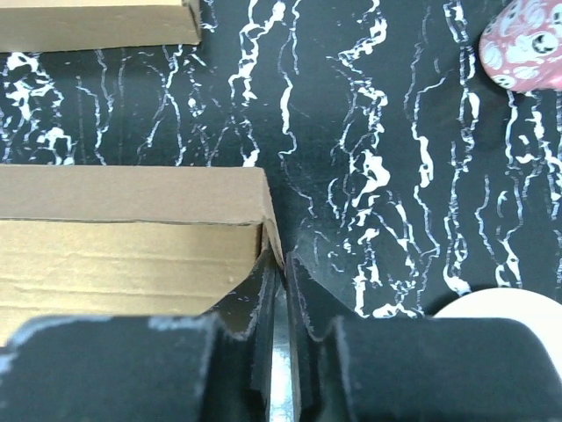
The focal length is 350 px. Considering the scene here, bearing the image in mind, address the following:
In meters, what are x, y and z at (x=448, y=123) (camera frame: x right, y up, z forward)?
(0.170, 0.095, 0.355)

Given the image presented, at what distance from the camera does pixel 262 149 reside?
341mm

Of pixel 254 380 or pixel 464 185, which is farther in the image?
pixel 464 185

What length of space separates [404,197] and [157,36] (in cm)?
28.7

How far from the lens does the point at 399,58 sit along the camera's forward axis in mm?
357

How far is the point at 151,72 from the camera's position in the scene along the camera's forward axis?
1.116 feet

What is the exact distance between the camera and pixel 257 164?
34.0cm

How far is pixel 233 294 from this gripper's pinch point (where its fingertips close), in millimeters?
54

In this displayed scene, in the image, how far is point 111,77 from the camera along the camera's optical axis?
337 mm

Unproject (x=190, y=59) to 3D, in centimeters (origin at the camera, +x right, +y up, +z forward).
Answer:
(-9.5, 15.6, 34.3)

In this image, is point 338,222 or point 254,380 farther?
point 338,222

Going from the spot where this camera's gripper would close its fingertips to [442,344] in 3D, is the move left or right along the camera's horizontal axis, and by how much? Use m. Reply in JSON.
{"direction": "right", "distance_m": 0.017}

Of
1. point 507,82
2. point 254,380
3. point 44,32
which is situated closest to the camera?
point 254,380

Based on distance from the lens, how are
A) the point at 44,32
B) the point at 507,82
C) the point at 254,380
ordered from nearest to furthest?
the point at 254,380 < the point at 44,32 < the point at 507,82

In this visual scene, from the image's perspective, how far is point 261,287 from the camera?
0.102m

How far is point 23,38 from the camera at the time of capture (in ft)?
1.025

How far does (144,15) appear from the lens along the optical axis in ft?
0.964

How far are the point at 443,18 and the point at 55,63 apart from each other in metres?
0.402

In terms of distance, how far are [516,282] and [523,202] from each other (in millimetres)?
83

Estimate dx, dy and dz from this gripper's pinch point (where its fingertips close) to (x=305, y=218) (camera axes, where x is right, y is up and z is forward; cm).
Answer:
(2.2, 1.6, 18.9)

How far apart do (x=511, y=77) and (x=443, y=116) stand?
0.233ft

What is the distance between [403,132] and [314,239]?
14.3 centimetres

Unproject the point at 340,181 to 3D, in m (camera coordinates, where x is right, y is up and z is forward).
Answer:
(0.055, 0.033, 0.343)

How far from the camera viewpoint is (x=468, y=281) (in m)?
0.344

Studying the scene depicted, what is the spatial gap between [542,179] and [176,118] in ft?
1.255

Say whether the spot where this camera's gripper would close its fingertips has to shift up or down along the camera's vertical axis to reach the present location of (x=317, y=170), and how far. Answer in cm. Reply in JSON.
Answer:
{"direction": "up", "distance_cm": 6.4}
